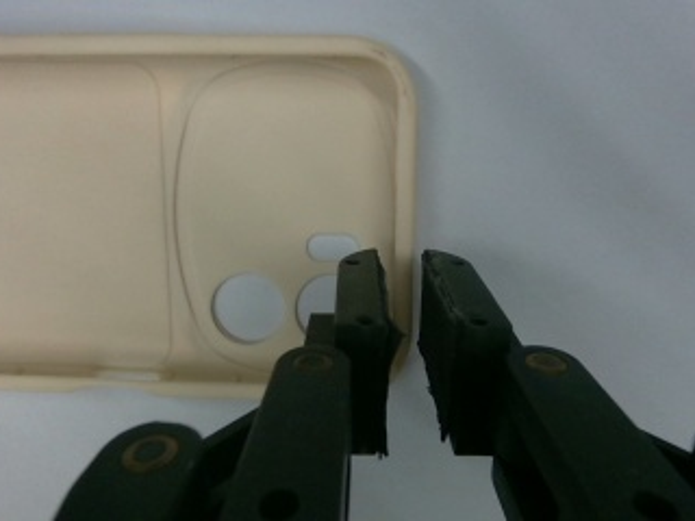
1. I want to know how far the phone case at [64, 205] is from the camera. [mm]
117 mm
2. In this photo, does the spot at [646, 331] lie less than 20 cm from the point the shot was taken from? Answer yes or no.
yes
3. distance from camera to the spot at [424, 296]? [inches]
3.4 in
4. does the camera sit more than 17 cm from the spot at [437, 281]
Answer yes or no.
no
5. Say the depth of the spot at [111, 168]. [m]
0.115 m
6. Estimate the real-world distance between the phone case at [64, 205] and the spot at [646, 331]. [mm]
148 mm
